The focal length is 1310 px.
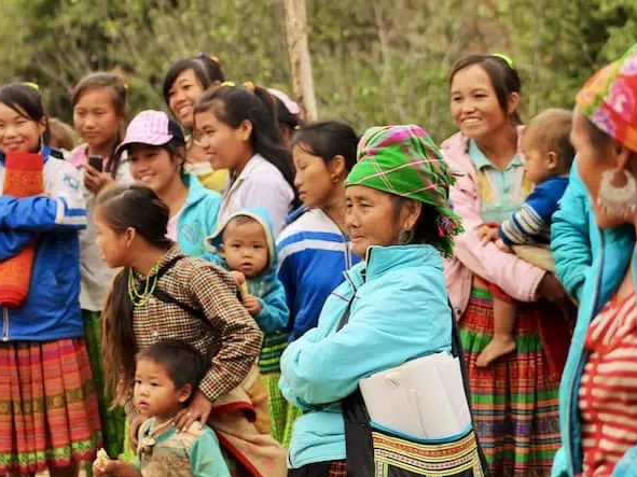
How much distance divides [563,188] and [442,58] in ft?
30.2

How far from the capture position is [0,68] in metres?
17.0

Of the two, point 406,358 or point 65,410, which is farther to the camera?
point 65,410

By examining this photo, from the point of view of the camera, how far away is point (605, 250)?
109 inches

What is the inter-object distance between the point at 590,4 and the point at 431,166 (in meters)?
9.19

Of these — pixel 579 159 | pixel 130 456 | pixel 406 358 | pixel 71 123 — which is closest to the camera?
pixel 579 159

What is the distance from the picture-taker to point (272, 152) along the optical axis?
6.03 metres

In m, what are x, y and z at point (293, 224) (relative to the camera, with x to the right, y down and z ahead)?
(-0.10, -0.06, 5.46)

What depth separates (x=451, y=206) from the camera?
4187mm

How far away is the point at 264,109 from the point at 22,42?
11300 mm

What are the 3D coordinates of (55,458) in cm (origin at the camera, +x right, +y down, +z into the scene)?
(-122, 102, 607)

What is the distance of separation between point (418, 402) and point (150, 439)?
55.6 inches

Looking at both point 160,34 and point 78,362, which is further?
point 160,34

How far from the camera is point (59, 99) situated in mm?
16418

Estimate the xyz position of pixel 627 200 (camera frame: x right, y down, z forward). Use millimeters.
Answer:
(620, -76, 2631)

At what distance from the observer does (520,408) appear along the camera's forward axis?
5414 millimetres

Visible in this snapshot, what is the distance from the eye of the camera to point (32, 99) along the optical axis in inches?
243

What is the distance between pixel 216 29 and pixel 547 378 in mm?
9610

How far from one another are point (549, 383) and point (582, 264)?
0.87m

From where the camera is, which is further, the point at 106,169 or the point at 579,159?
the point at 106,169

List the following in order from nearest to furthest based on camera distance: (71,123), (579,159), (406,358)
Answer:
(579,159)
(406,358)
(71,123)

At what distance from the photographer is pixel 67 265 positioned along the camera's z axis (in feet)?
20.3

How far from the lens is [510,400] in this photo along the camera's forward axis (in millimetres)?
5476
